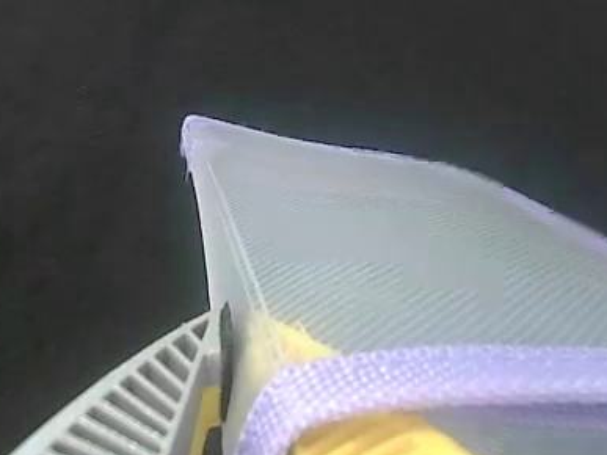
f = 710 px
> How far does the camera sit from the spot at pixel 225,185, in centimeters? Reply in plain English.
The spot at pixel 225,185 is at a depth of 23.1cm.
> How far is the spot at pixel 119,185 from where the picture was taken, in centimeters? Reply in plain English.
In camera coordinates, the spot at pixel 119,185 has a depth of 29.7cm.
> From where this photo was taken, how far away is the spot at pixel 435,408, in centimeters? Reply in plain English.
In this image, the depth of the spot at pixel 435,408 is roughly 10.4cm.
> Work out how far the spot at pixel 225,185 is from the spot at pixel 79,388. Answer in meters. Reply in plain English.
The actual distance between the spot at pixel 225,185 and the spot at pixel 79,388 is close to 0.104m.
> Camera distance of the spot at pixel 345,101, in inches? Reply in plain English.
Measured from the camera, the spot at pixel 345,101 is 12.6in away.
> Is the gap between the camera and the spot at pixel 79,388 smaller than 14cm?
No
